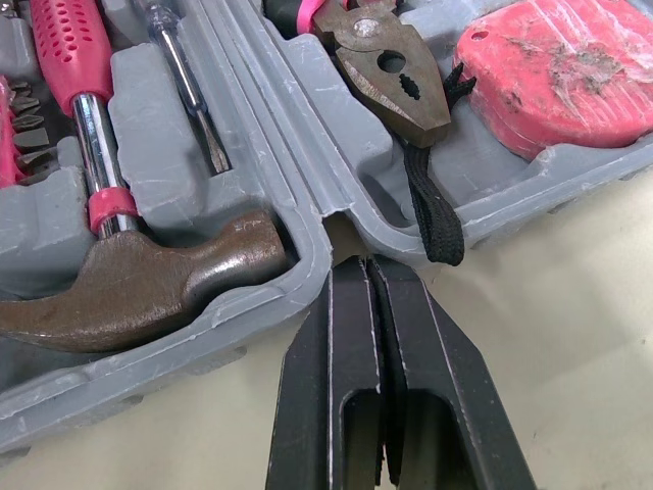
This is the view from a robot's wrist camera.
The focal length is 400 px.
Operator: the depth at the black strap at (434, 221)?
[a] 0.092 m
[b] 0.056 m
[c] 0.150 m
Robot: a
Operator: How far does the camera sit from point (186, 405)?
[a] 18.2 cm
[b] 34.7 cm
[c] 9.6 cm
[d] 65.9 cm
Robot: c
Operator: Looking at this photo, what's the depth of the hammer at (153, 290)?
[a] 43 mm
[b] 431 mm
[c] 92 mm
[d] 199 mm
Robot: c
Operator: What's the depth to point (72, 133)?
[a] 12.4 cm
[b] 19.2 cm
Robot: a
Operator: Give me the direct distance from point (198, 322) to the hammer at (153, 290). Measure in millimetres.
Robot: 14 mm
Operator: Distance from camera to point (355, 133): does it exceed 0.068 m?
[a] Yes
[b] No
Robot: a
